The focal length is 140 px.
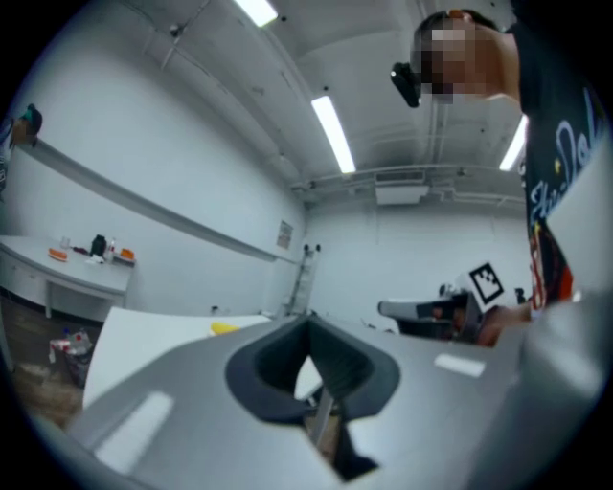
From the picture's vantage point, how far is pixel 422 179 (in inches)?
75.21

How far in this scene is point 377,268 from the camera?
2656mm

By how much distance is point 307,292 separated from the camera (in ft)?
10.02

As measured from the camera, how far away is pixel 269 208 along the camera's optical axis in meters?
2.61

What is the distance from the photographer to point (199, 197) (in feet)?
4.94

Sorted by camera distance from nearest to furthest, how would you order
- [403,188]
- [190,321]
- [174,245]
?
1. [190,321]
2. [174,245]
3. [403,188]

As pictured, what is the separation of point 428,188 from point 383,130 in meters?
1.26

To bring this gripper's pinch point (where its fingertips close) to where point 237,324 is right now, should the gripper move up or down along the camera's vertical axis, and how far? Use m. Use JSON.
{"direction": "down", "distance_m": 0.344}

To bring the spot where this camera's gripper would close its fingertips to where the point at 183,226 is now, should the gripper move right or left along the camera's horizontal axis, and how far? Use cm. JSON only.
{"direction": "left", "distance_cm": 153.2}

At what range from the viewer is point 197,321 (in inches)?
19.98

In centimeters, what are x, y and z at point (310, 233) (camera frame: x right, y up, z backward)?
(8.1, 29.2, -357.6)

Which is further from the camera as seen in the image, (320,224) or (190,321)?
(320,224)

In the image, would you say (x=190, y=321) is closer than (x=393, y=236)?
Yes

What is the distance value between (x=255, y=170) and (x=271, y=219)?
0.93 m

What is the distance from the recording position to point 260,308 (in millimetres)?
2580

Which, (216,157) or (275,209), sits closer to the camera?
(216,157)

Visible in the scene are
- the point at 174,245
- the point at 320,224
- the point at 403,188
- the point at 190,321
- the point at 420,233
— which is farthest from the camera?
the point at 320,224

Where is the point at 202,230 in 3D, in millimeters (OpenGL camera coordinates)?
(-1396, 194, -1670)

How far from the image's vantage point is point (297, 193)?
3306 mm

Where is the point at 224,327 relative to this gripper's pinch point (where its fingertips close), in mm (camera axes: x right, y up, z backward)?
(-343, -283, -379)

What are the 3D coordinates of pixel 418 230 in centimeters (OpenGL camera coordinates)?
(223.1, 29.5, -249.4)

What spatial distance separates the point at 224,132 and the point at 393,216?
11.304ft

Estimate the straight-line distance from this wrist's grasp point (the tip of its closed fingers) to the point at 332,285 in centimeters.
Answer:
299.0

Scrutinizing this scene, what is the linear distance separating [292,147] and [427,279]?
11.426 ft

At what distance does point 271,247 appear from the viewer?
106.11 inches

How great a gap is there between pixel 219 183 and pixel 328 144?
6.064ft

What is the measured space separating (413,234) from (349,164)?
6.230 ft
